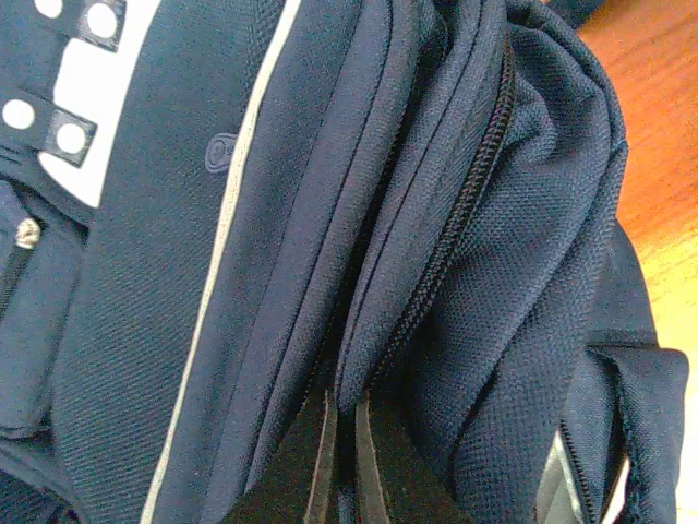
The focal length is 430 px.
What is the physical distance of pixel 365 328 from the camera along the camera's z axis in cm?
8.6

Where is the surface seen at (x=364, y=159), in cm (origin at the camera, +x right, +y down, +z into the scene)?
(0.4, -2.3, 9.2)

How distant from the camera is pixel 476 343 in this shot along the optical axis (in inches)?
3.52

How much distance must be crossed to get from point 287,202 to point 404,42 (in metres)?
0.049

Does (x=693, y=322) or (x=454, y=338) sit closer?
(x=454, y=338)

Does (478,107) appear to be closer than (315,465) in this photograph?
No

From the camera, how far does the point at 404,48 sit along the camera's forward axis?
0.312ft

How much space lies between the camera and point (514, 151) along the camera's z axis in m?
0.099

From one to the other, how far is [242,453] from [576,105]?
0.119 m

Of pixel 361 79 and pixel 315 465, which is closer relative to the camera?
pixel 315 465

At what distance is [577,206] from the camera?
0.093 metres

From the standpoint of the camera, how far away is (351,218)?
9.4 cm

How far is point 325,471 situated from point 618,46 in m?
0.249

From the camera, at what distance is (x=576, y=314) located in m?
0.090

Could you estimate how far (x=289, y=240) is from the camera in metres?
0.103

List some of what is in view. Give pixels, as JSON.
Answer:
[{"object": "student bag", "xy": [164, 274]}]

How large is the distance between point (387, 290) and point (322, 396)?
2.6 centimetres

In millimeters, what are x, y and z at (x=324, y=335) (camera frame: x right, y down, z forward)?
(-5, 16, 97)
